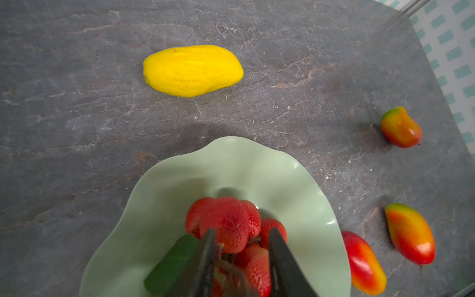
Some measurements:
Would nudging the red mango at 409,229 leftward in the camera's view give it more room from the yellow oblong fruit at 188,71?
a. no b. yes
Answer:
a
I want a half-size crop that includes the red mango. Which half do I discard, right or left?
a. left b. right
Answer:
a
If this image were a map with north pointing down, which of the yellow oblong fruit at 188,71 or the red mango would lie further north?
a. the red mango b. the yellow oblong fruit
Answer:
a
